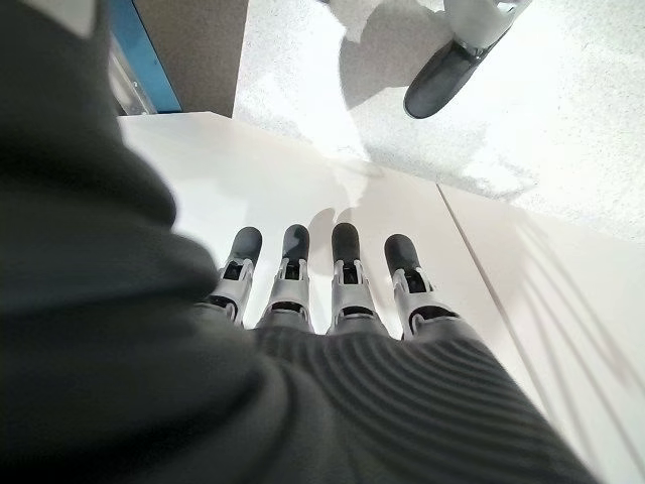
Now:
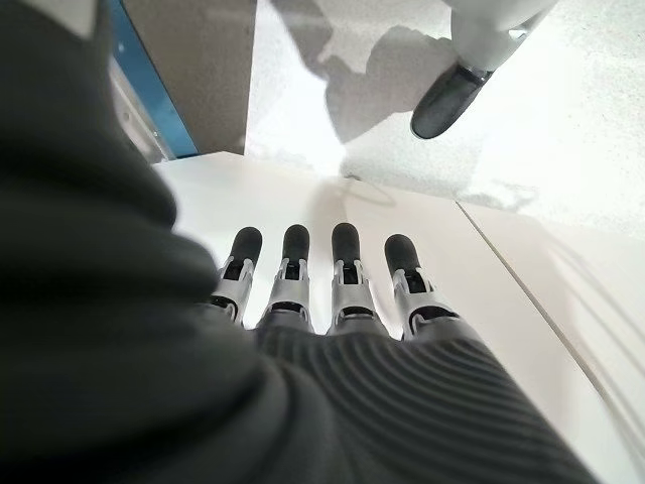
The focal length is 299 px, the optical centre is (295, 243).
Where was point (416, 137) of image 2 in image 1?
[408, 115]
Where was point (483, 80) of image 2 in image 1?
[478, 58]
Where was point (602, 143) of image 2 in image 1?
[586, 138]
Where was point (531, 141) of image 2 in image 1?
[518, 130]
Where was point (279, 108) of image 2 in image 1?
[271, 71]
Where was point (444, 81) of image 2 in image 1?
[440, 58]
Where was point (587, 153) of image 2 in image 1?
[570, 147]
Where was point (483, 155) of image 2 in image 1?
[470, 140]
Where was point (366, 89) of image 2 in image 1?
[361, 59]
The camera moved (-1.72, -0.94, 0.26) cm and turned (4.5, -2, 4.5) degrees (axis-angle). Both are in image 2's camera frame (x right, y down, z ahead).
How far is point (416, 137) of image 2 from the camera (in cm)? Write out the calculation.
In image 1: (408, 115)
Lens distortion: small
Corrected for the turn = (408, 115) rotated by (-4.5, 2, -4.5) degrees = (407, 132)
Shift in x = 407 - 416 = -9 px, too small to triangulate
Depth by eye ≈ 51.3 cm
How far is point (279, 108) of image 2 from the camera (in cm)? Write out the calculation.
In image 1: (271, 71)
Lens distortion: small
Corrected for the turn = (271, 71) rotated by (-4.5, 2, -4.5) degrees = (270, 103)
Shift in x = 270 - 279 = -9 px, too small to triangulate
Depth by eye ≈ 56.9 cm
